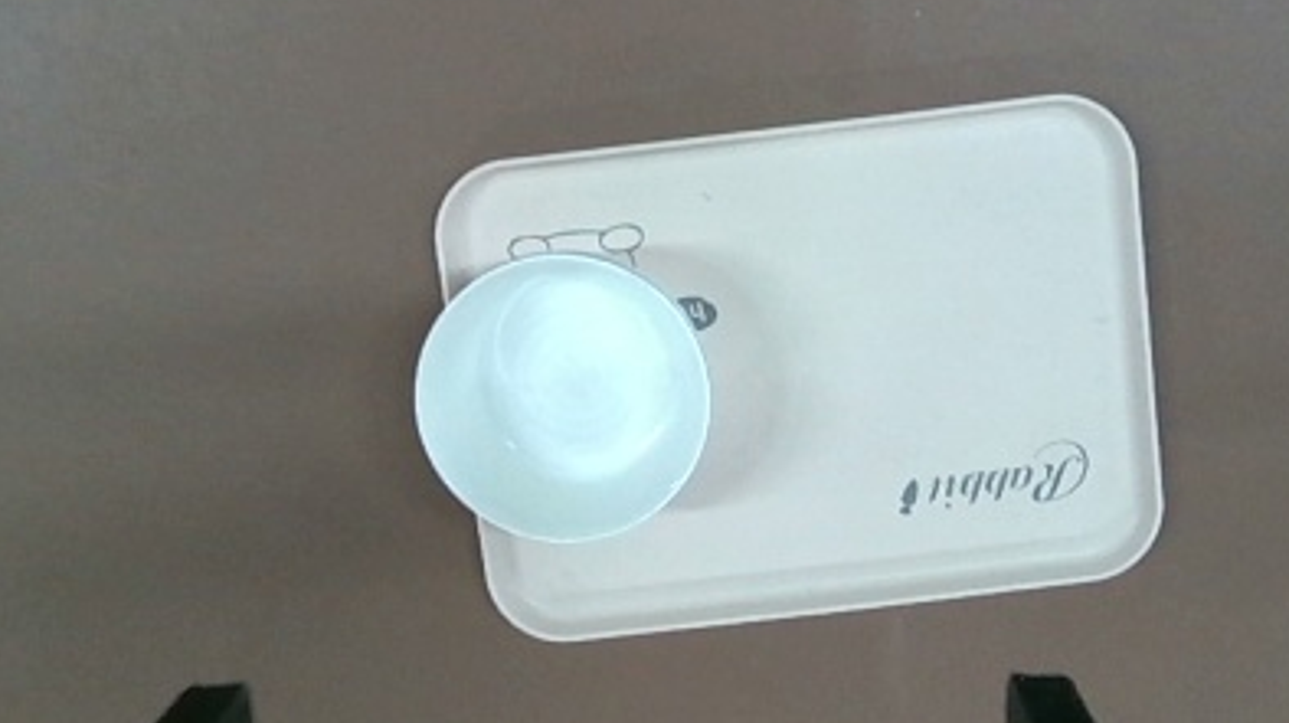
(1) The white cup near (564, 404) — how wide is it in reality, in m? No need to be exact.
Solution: Just about 0.12 m.
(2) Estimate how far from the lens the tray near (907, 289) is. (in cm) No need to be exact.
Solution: Maybe 56 cm.
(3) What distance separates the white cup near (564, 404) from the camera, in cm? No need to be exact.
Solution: 56 cm.
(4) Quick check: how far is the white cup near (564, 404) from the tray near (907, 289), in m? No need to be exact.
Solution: I'd say 0.16 m.
